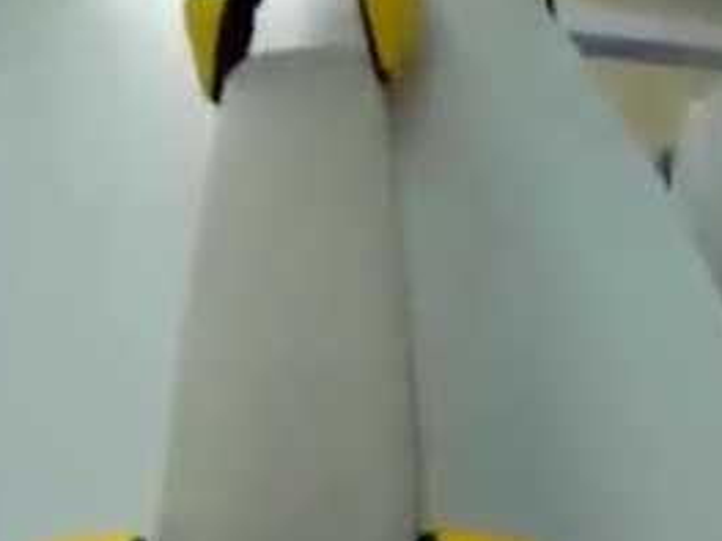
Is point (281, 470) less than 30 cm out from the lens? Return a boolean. True
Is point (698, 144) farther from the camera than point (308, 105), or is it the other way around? point (698, 144)
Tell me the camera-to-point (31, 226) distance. I'd say 19.6 cm.
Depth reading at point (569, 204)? About 19.7 cm.
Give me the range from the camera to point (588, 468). 14.4 cm or so.
